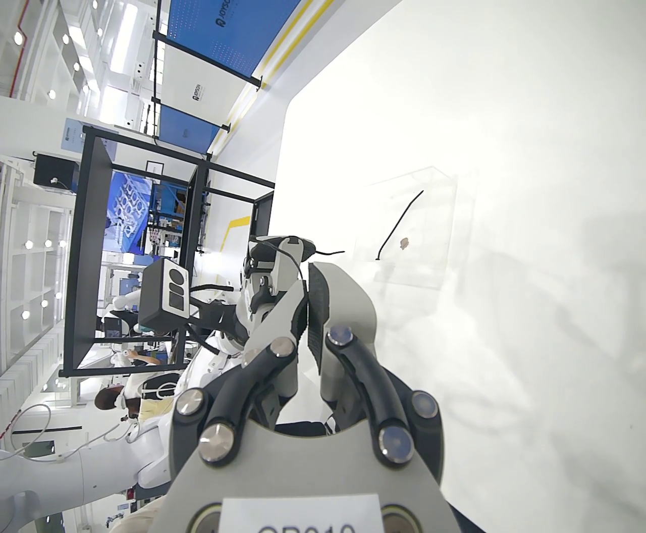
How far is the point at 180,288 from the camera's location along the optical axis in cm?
24.6

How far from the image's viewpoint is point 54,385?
380.2cm

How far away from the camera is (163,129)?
3.849m

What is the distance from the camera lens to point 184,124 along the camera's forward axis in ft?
12.404

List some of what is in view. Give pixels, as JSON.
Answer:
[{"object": "clear tray", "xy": [450, 200]}]

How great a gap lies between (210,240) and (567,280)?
4.421 meters

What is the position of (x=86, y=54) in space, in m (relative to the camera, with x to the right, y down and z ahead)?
(-3.425, -3.448, 3.368)

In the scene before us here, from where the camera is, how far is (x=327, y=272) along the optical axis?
0.357ft

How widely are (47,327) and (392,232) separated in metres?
5.779

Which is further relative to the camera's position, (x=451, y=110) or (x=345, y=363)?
(x=451, y=110)

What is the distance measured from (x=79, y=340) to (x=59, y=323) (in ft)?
15.810

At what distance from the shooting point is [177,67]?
9.319 feet

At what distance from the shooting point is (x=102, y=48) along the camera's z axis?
3.396 m

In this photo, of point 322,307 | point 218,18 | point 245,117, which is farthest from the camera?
point 245,117

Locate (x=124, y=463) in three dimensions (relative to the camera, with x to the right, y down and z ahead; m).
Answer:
(-0.312, 0.322, 0.411)

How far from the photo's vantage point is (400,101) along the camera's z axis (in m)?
0.318

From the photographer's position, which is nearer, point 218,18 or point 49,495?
point 49,495

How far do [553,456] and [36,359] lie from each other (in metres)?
5.728
